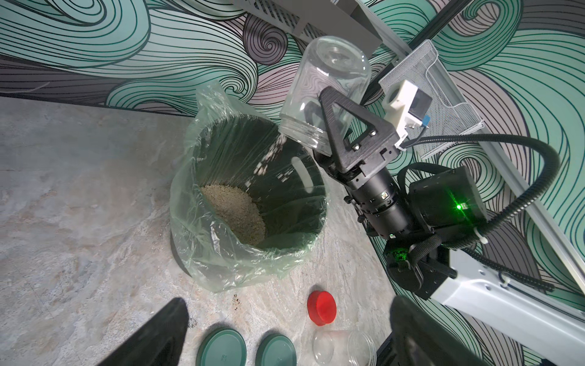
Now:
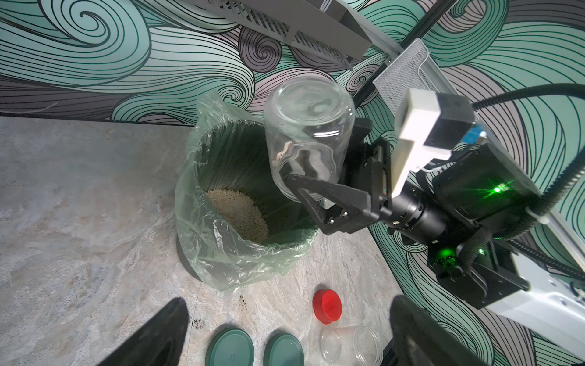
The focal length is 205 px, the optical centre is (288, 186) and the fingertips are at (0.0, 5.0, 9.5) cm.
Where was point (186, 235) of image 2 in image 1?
[180, 233]
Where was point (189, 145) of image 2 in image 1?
[188, 138]
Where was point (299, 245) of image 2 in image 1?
[300, 251]
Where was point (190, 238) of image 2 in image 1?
[185, 238]
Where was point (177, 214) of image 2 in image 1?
[172, 212]
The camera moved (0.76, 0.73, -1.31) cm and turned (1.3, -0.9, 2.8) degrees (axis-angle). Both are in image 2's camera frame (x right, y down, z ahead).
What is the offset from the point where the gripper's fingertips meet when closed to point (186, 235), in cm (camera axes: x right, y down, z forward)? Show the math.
In image 1: (180, 233)
Lens distortion: small
Corrected for the turn = (180, 233) rotated by (-1.3, 0.9, -2.8) degrees = (186, 243)
Disparity in y = 243 - 235 = 8 px, too small to triangulate
Estimated depth: about 24.7 cm
Right of the camera: about -12.4 cm
Down from the camera: about 5.4 cm
Offset = (right, down, depth) - fingertips = (-12.4, 5.4, 24.7) - (0.0, 5.0, 9.5) = (-12.4, 0.4, 15.2) cm
Between the fingers? no
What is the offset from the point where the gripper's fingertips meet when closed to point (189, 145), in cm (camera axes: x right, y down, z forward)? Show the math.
In image 1: (188, 138)
Lens distortion: small
Corrected for the turn = (188, 138) rotated by (-1.3, 0.9, -2.8) degrees = (190, 148)
Disparity in y = 148 - 145 = 3 px, too small to triangulate
Estimated depth: about 26.1 cm
Right of the camera: about -12.6 cm
Down from the camera: about -5.0 cm
Offset = (right, down, depth) - fingertips = (-12.6, -5.0, 26.1) - (0.0, 5.0, 9.5) = (-12.6, -10.0, 16.6) cm
Between the fingers? no
